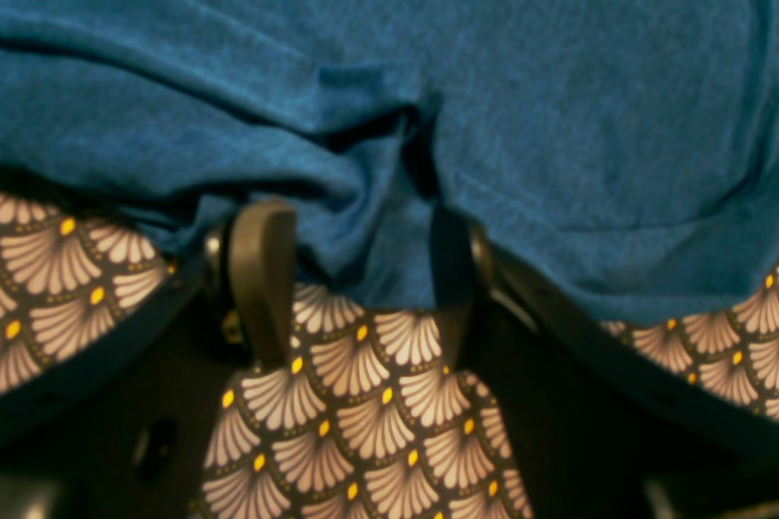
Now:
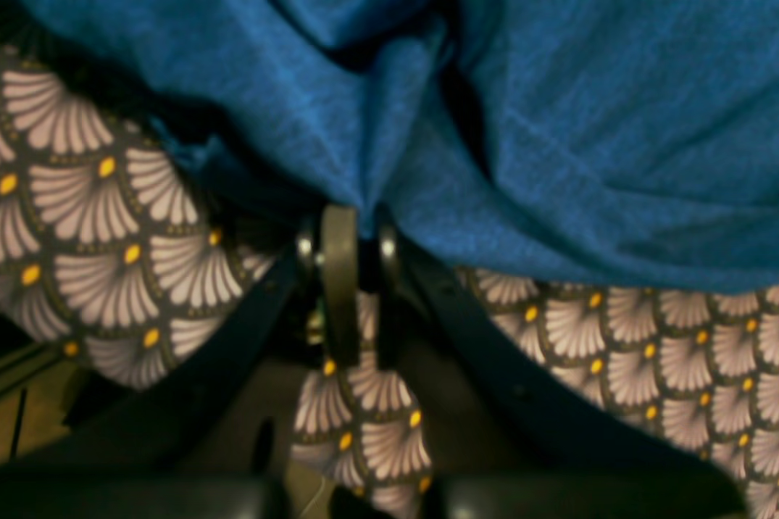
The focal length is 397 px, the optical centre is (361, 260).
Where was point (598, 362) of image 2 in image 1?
hidden
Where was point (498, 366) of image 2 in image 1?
on the gripper
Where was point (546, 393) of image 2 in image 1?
on the gripper
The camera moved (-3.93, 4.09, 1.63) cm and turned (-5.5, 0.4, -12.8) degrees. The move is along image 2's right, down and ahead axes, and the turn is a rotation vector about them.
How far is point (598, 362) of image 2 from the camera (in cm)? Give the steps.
Match in image 1: hidden, so can't triangulate
Depth by eye: about 16.5 cm
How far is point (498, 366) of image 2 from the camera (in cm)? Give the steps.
Match in image 1: it moves with the camera, so can't triangulate
Depth by eye: about 6.2 cm
